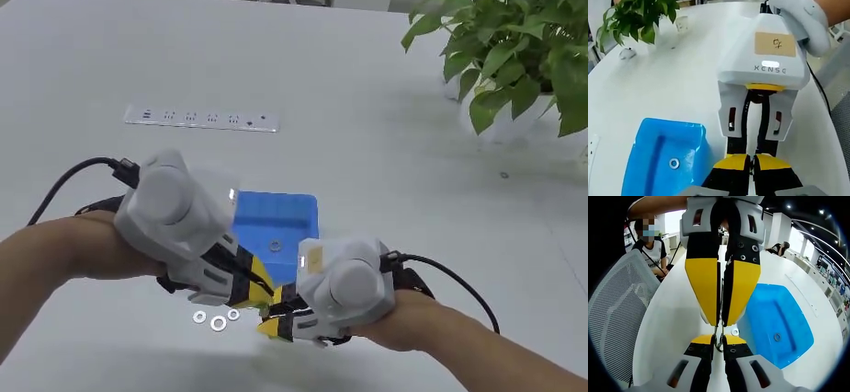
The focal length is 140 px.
- sensor-to-container at (x=645, y=163) distance: 0.198 metres
- Distance (point (x=833, y=185), the container at (x=645, y=163)): 0.318 metres
- depth of point (x=779, y=155): 0.195 metres
- deeper of point (x=721, y=30) and point (x=797, y=121): point (x=721, y=30)
- direct distance point (x=828, y=60)–point (x=779, y=155): 0.268 metres
